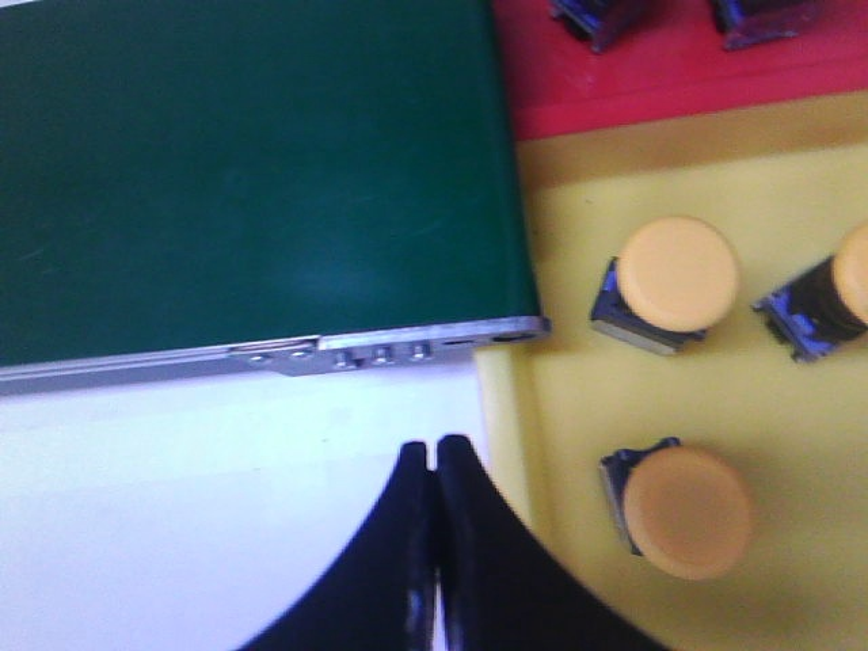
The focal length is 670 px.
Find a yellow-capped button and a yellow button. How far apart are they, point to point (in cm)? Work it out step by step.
Yellow-capped button: at (851, 258), depth ≈ 21.4 cm
Yellow button: at (676, 263), depth ≈ 21.7 cm
Difference in the image plane ≈ 5.5 cm
Depth difference = 21.7 − 21.4 = 0.3 cm
Total distance = √(difference in the image plane² + depth difference²) = √(5.5² + 0.3²) = 5.5 cm
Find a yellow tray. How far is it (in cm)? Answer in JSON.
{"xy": [776, 175], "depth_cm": 29.5}
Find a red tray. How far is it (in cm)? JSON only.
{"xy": [667, 68], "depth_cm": 30.9}
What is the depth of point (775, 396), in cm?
27.8
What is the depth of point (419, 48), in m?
0.251
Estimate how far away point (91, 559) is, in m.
0.297
